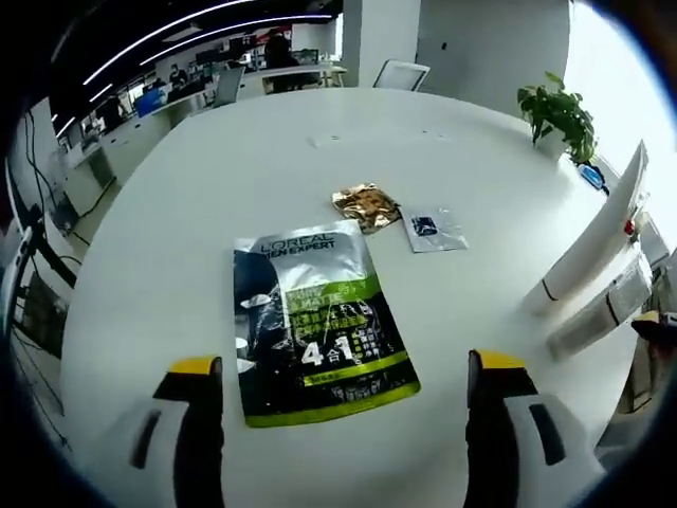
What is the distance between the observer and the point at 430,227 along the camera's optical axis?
0.22 metres

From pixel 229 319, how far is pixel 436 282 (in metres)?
0.17

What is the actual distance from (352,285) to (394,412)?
10.0cm

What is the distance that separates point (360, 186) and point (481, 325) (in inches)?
7.74

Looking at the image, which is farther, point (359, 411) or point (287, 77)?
point (287, 77)

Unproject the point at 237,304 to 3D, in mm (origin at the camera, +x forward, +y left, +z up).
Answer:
(158, 83, -40)

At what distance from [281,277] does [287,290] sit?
1.3cm

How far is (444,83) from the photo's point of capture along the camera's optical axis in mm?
2147

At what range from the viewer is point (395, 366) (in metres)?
0.13

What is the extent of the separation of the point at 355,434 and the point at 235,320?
118 millimetres

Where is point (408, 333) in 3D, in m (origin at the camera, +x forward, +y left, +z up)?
(0.150, -0.047, -0.058)

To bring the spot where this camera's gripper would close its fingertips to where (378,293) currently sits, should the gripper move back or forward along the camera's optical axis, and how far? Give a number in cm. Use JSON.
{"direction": "forward", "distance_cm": 4.4}

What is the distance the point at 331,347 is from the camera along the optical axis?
0.14m

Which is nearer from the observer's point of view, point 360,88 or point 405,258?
point 405,258

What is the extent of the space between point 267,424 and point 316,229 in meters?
0.17

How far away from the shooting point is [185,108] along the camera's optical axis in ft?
4.91

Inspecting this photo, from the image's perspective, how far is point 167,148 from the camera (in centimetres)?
40.0

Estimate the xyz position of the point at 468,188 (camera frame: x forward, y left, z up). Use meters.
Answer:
(0.272, -0.176, 0.091)

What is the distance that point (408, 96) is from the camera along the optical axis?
672 millimetres

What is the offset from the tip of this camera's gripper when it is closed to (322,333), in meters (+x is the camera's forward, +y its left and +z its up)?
(0.024, 0.012, -0.006)

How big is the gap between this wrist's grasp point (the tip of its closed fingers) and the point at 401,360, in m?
0.05

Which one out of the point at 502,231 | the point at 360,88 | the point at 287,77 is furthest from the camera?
the point at 287,77

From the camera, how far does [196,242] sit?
200 millimetres

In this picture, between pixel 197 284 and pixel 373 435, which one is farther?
pixel 197 284

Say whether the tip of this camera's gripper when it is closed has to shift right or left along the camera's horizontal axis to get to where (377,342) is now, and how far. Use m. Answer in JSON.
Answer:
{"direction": "right", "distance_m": 0.026}

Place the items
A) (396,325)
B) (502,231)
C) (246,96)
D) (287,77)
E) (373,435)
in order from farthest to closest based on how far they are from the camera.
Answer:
(287,77) → (246,96) → (502,231) → (396,325) → (373,435)

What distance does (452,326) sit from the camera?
0.15 metres
